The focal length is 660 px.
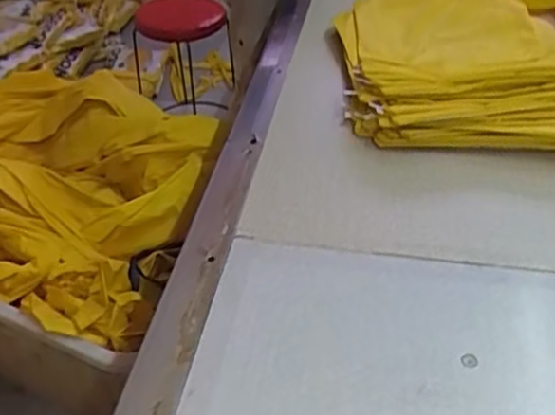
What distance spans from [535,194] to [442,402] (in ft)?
0.97

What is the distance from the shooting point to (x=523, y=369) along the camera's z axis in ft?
1.84

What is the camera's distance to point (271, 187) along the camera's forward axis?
74.1 centimetres

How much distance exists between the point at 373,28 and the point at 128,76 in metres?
1.25

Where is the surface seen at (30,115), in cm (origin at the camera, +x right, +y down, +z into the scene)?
(-53.6, -20.2, 145.3)

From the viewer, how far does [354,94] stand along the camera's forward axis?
32.48 inches

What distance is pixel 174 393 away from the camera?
0.55m

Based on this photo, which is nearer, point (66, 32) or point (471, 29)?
point (471, 29)

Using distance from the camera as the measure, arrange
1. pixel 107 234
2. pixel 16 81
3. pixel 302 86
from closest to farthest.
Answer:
pixel 302 86
pixel 107 234
pixel 16 81

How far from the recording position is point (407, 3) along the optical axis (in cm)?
100.5

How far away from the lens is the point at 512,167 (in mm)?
759

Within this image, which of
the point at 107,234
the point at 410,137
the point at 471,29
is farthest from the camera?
the point at 107,234

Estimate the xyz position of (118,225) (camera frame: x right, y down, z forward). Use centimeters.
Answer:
(-26.5, 3.0, 111.2)

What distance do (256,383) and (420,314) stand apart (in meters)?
0.16

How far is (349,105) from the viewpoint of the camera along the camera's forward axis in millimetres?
828

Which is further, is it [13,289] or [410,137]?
[13,289]

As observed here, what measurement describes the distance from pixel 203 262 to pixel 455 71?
1.362 feet

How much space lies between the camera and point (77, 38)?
7.264 ft

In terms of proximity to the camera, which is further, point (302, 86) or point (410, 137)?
point (302, 86)

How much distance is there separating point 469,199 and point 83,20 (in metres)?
1.92

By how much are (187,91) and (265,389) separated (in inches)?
68.00

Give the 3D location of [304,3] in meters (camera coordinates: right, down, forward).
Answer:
(0.045, -0.347, 1.111)

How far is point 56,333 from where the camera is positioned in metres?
1.08
